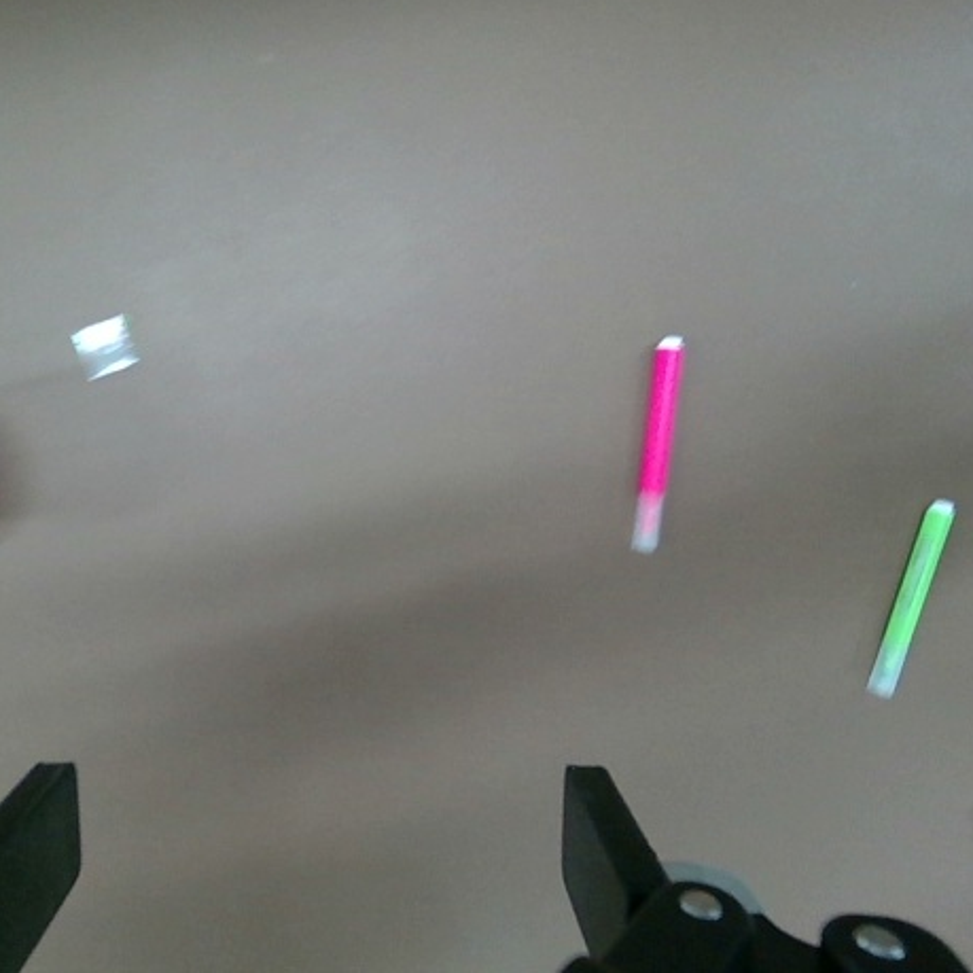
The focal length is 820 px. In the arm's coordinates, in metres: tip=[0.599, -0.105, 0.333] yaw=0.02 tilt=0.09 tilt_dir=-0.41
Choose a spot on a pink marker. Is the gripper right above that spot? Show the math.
Pink marker: at (668, 359)
Going straight down, the gripper lands at: (314, 507)
Error right in the picture ≈ 0.218 m
Error up in the picture ≈ 0.086 m
Picture right, in the arm's axes = (cos(yaw), sin(yaw)) = (cos(0.02), sin(0.02)) = (1.000, 0.020)
Picture up, in the arm's axes = (-sin(yaw), cos(yaw)) = (-0.020, 1.000)
Move = error right × picture right + error up × picture up = 0.218 × (1.000, 0.020) + 0.086 × (-0.020, 1.000) = (0.216, 0.090) m
Goal = tip + move = (0.599, -0.105) + (0.216, 0.090) = (0.815, -0.015) m
Length of the move = √(0.216² + 0.090²) = 0.234 m
Lined up (within 0.02 m)? 0.234 ≥ 0.02, so no
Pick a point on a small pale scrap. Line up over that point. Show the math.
Small pale scrap: at (102, 346)
Going straight down, the gripper lands at: (314, 507)
Error right in the picture ≈ -0.121 m
Error up in the picture ≈ 0.098 m
Picture right, in the arm's axes = (cos(yaw), sin(yaw)) = (cos(0.02), sin(0.02)) = (1.000, 0.020)
Picture up, in the arm's axes = (-sin(yaw), cos(yaw)) = (-0.020, 1.000)
Move = error right × picture right + error up × picture up = -0.121 × (1.000, 0.020) + 0.098 × (-0.020, 1.000) = (-0.123, 0.096) m
Goal = tip + move = (0.599, -0.105) + (-0.123, 0.096) = (0.476, -0.009) m
Length of the move = √((-0.123)² + 0.096²) = 0.156 m
Lined up to begin with (within 0.02 m)? 0.156 ≥ 0.02, so no
